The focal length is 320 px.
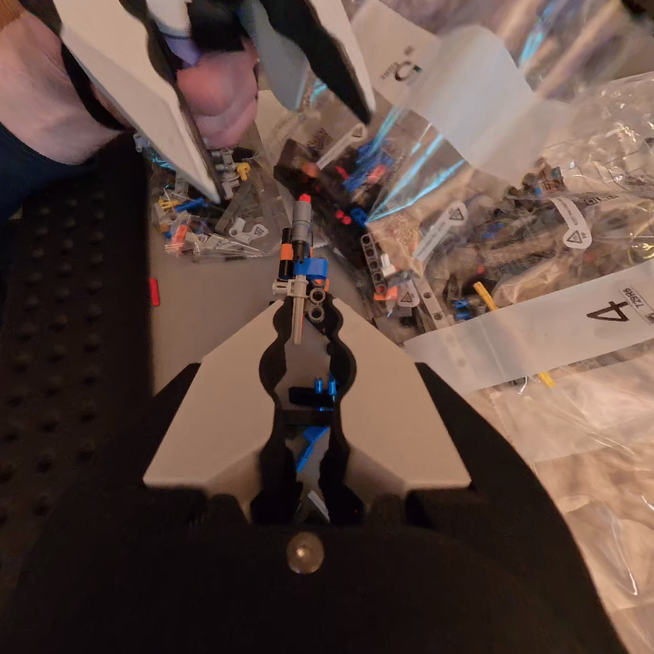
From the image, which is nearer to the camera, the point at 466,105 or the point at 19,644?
the point at 19,644

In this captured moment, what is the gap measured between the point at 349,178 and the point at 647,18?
395 mm

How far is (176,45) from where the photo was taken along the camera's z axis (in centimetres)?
14.1

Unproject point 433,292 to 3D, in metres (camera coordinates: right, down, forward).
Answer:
(0.067, -0.022, 0.209)

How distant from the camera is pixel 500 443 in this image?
7.3 cm

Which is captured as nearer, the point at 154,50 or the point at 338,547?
the point at 338,547

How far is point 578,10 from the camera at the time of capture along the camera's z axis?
0.282 m

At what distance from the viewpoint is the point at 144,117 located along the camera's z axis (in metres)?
0.094

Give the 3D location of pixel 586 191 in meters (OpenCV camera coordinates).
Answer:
(0.156, -0.082, 0.205)

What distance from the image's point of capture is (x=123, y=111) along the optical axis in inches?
3.84

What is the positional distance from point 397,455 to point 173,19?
0.187m

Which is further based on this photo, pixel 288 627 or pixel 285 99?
pixel 285 99

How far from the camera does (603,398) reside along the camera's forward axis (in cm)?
17.8

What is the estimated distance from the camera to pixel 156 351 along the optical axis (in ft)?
0.704

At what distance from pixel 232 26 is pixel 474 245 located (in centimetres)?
16.6

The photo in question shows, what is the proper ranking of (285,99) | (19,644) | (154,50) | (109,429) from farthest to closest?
1. (109,429)
2. (285,99)
3. (154,50)
4. (19,644)

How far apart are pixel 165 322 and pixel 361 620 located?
0.222 metres

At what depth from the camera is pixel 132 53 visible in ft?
0.300

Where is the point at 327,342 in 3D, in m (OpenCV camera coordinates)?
(-0.001, 0.010, 0.214)

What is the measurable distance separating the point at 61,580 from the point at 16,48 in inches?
11.02

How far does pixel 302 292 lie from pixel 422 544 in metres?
0.105

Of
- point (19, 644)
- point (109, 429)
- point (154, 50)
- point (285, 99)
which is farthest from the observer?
point (109, 429)

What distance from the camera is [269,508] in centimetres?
17.3
